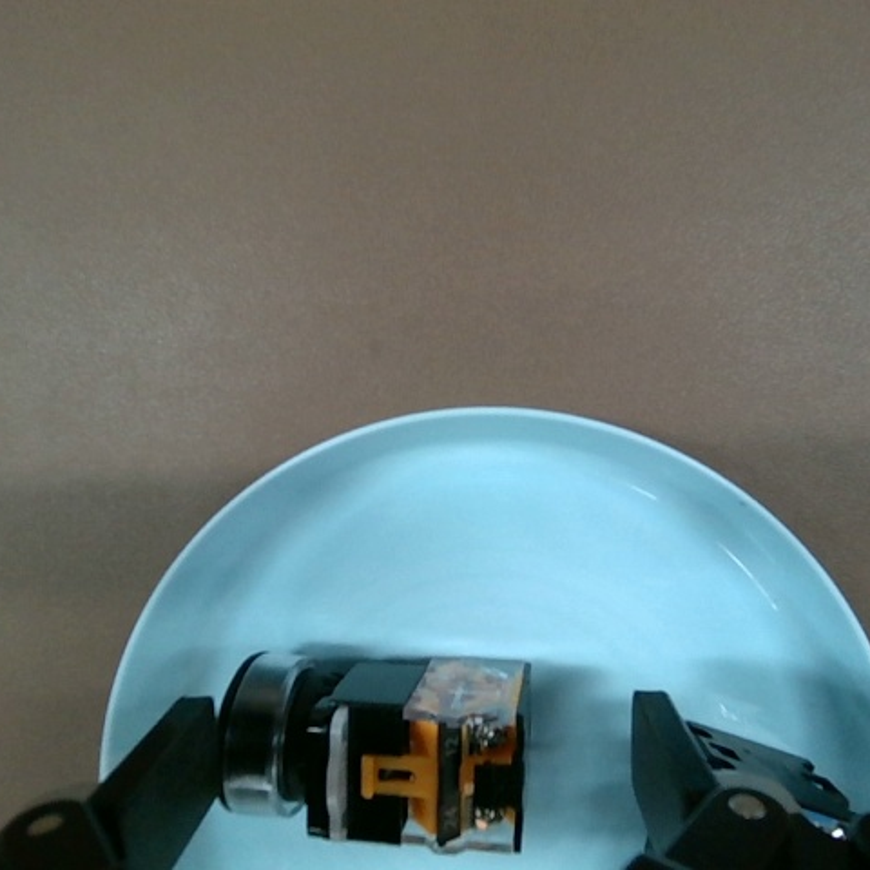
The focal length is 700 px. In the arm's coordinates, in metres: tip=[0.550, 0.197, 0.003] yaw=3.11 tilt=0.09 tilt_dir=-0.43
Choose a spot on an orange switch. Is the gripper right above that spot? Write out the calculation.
Orange switch: pixel (414, 756)
Going straight down, the gripper lands at: (429, 708)
Offset right in the image ≈ 0.000 m
Offset up in the image ≈ 0.000 m
Image right, in the arm's axes = (cos(yaw), sin(yaw)) = (cos(3.11), sin(3.11)) = (-1.000, 0.032)
Image up, in the arm's axes = (-sin(yaw), cos(yaw)) = (-0.032, -1.000)
Move = offset right × image right + offset up × image up = 0.000 × (-1.000, 0.032) + 0.000 × (-0.032, -1.000) = (0.000, 0.000) m
New position = tip + move = (0.550, 0.197) + (0.000, 0.000) = (0.550, 0.197) m
Length of the move = √(0.000² + 0.000²) = 0.000 m
Lined up (within 0.02 m)? 0.000 < 0.02, so yes
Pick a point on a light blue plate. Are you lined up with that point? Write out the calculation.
Light blue plate: pixel (504, 526)
Going straight down, the gripper lands at: (429, 708)
Offset right in the image ≈ 0.018 m
Offset up in the image ≈ 0.041 m
Image right, in the arm's axes = (cos(yaw), sin(yaw)) = (cos(3.11), sin(3.11)) = (-1.000, 0.032)
Image up, in the arm's axes = (-sin(yaw), cos(yaw)) = (-0.032, -1.000)
Move = offset right × image right + offset up × image up = 0.018 × (-1.000, 0.032) + 0.041 × (-0.032, -1.000) = (-0.019, -0.040) m
New position = tip + move = (0.550, 0.197) + (-0.019, -0.040) = (0.531, 0.157) m
Length of the move = √((-0.019)² + (-0.040)²) = 0.044 m
Lined up (within 0.02 m)? 0.044 ≥ 0.02, so no
